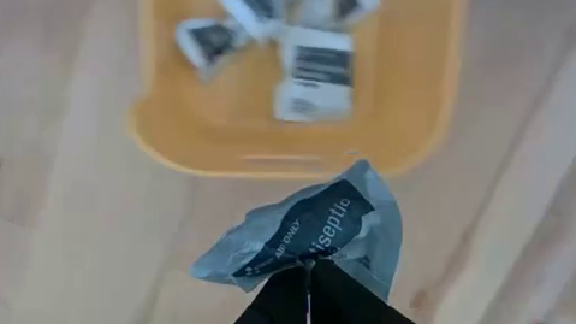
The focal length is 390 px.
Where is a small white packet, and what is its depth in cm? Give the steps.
Location: (209, 39)
Endpoints: (188, 57), (230, 18)
Apparent span = √((230 − 188)² + (57 − 18)²) = 57 px
Real span ≈ 3.3 cm
Depth = focal length × real span ÷ apparent span = 390 × 3.3 ÷ 57 = 22.6 cm
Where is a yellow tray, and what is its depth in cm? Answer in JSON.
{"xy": [207, 129], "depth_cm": 23.1}
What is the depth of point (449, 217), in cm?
26.5
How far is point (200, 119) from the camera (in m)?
0.232
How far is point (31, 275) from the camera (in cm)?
27.2
